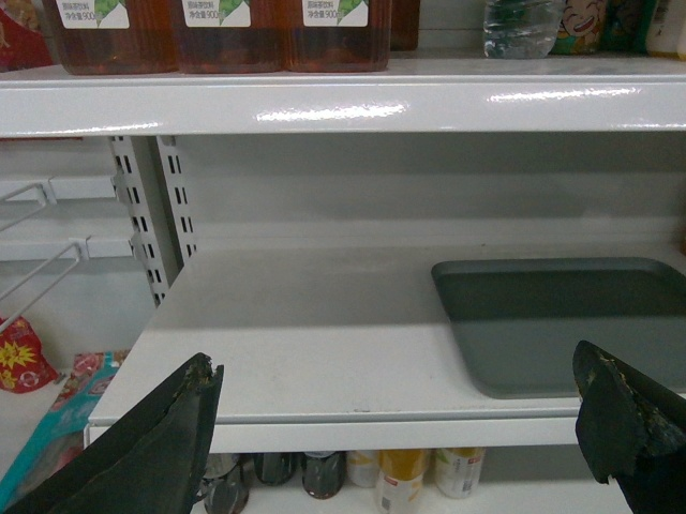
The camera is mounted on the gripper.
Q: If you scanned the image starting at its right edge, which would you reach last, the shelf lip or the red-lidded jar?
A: the red-lidded jar
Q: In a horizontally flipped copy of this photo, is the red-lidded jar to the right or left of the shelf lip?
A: right
